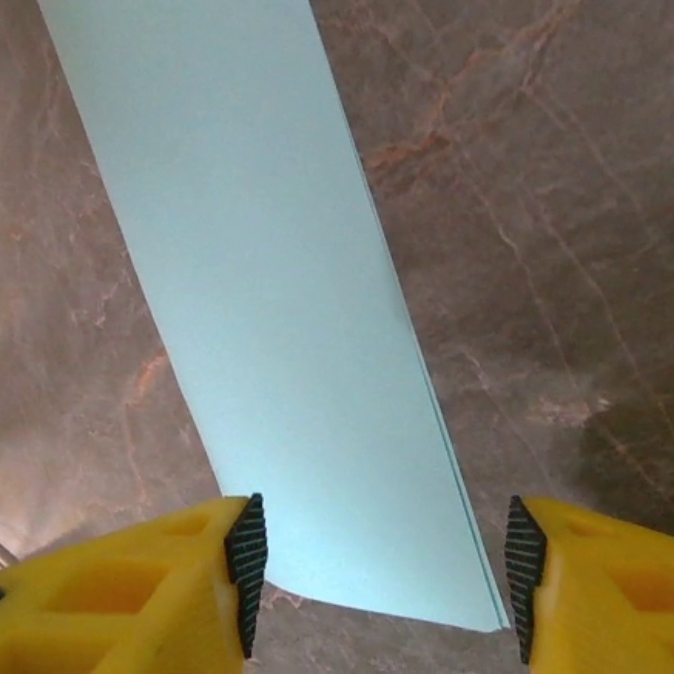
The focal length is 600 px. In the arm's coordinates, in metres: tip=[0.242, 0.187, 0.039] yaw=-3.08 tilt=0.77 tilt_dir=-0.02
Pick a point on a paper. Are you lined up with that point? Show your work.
Paper: pixel (185, 34)
Where the gripper would land, going straight down: (481, 454)
Offset right in the image ≈ -0.081 m
Offset up in the image ≈ 0.071 m
Image right, in the arm's axes = (cos(yaw), sin(yaw)) = (cos(-3.08), sin(-3.08)) = (-0.998, -0.062)
Image up, in the arm's axes = (-sin(yaw), cos(yaw)) = (0.062, -0.998)
Move = offset right × image right + offset up × image up = -0.081 × (-0.998, -0.062) + 0.071 × (0.062, -0.998) = (0.085, -0.066) m
Target = tip + move = (0.242, 0.187) + (0.085, -0.066) = (0.327, 0.121) m
Distance to move = √(0.085² + (-0.066)²) = 0.108 m
Lined up (within 0.02 m)? 0.108 ≥ 0.02, so no
